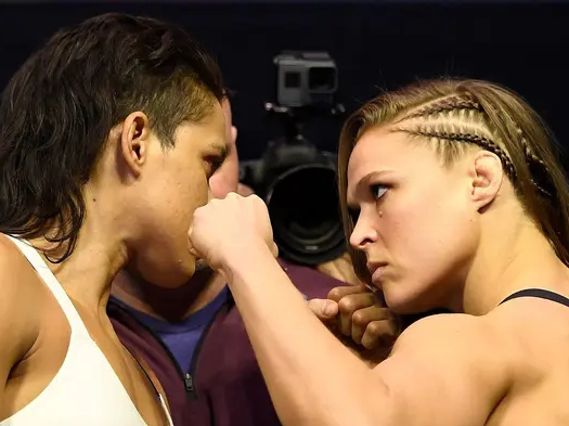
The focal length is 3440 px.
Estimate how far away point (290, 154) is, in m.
3.98
